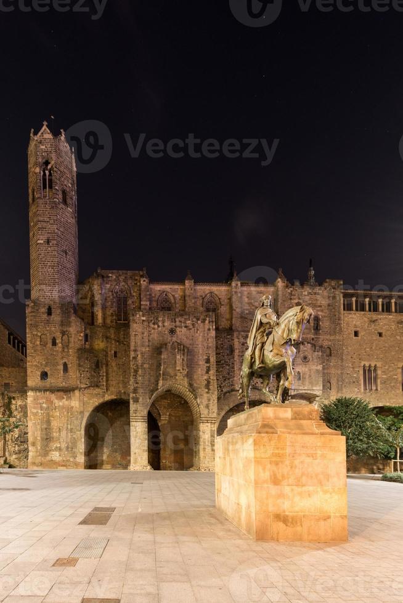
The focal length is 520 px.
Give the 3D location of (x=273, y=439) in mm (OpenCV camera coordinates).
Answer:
(1298, 2491, 9484)

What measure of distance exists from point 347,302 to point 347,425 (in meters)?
14.7

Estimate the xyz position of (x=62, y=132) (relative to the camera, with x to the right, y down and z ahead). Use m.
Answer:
(-12.41, -15.11, 46.84)

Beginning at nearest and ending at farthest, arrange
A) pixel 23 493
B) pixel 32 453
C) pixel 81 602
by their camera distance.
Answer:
pixel 81 602
pixel 23 493
pixel 32 453

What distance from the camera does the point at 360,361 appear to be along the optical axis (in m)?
49.2

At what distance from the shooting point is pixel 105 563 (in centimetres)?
746

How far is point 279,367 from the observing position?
1175cm

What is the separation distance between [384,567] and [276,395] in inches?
197

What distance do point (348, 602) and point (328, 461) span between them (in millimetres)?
3580

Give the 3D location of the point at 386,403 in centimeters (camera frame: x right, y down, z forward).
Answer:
(1731, 959, 4903)

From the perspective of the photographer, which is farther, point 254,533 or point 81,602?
point 254,533

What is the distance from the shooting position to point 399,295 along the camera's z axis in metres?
52.0

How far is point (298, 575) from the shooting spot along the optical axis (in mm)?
7055

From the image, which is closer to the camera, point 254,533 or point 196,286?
point 254,533

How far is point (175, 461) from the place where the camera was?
153 feet

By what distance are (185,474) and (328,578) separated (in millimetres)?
25215

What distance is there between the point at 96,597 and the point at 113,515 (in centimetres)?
606

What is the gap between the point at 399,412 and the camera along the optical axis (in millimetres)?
46375

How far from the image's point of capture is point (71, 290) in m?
45.6

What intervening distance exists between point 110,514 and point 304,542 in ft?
16.3

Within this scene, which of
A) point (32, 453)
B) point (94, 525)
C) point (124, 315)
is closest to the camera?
point (94, 525)

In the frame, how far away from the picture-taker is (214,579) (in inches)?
268

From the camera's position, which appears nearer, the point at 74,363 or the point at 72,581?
the point at 72,581
